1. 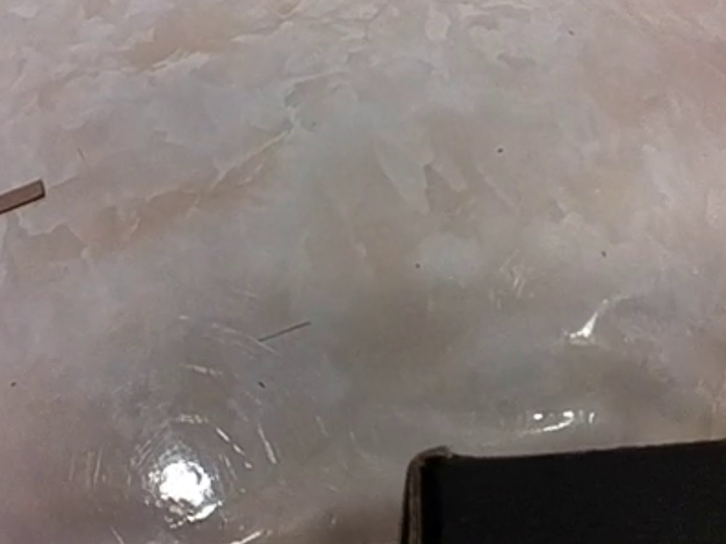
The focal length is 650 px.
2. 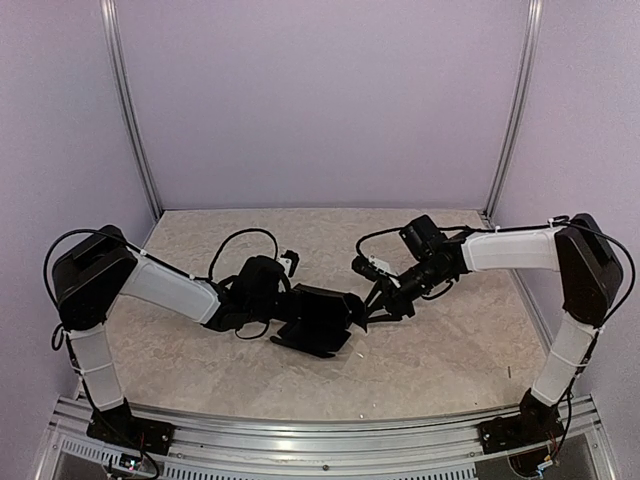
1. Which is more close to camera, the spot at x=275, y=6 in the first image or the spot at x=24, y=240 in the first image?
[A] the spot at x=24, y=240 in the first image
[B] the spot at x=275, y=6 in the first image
A
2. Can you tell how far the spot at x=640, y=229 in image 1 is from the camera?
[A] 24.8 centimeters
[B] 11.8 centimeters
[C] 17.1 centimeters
C
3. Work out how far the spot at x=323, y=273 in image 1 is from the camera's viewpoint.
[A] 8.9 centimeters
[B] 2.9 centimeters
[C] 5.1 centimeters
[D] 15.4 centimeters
D
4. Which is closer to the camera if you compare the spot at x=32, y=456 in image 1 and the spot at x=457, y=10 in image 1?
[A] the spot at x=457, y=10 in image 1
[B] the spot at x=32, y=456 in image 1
B
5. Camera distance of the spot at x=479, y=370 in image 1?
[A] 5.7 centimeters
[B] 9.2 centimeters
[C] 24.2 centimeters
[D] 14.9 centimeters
D
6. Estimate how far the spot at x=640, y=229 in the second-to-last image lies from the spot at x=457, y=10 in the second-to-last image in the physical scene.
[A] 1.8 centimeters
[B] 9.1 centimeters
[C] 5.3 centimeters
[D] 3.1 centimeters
B
